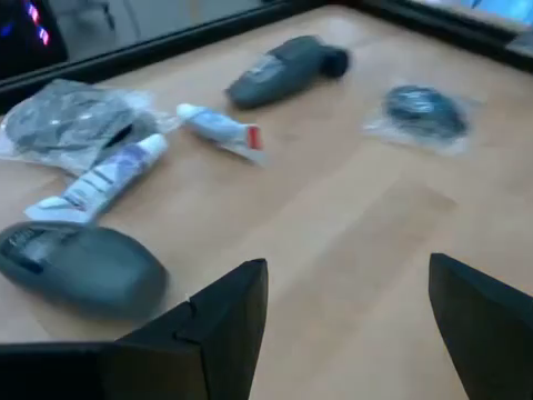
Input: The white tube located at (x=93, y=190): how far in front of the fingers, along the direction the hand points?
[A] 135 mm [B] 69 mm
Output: A
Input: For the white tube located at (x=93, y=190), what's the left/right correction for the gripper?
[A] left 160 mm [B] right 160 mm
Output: A
